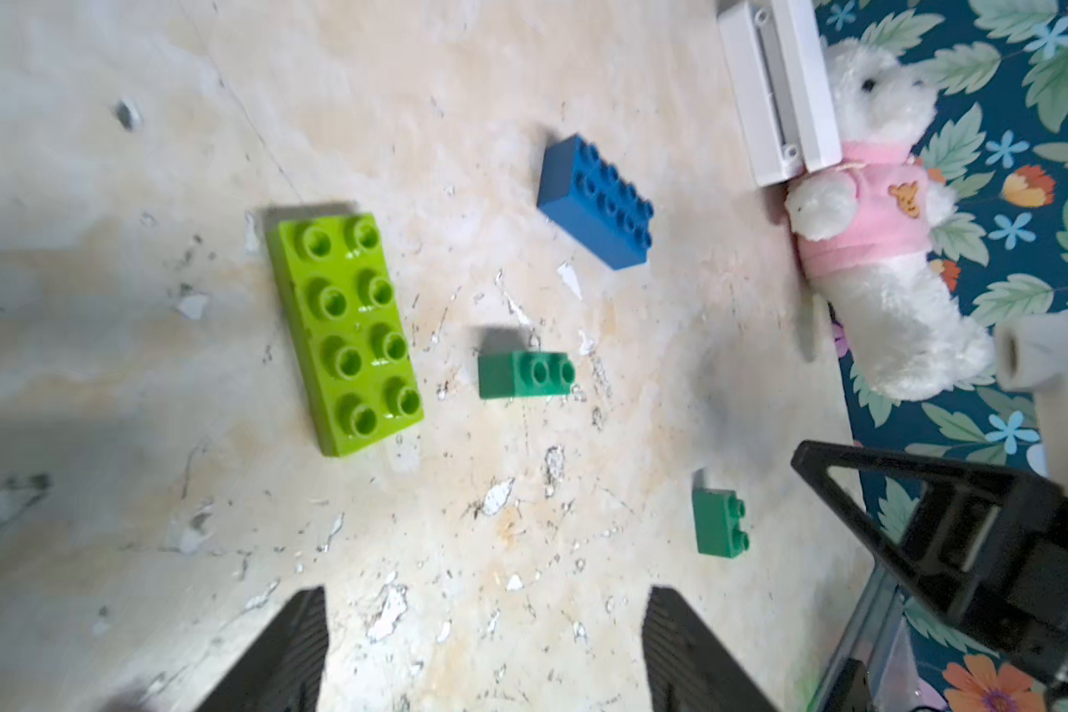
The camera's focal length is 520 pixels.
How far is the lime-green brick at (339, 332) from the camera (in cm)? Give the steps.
Physical size ≈ 3.2 cm
Edges: (294, 344), (399, 317)
Size in the image = √((399 - 294)² + (344 - 317)²) = 108 px
Depth = focal length · physical size / size in the image = 520 · 3.2 / 108 = 15.4 cm
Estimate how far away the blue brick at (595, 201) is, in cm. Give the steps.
Physical size ≈ 6.6 cm
Edges: (544, 159), (649, 247)
Size in the image = √((649 - 544)² + (247 - 159)²) = 137 px
Depth = focal length · physical size / size in the image = 520 · 6.6 / 137 = 25.1 cm
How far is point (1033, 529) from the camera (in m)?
0.199
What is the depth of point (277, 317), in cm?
15.1
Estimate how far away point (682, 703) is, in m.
0.081
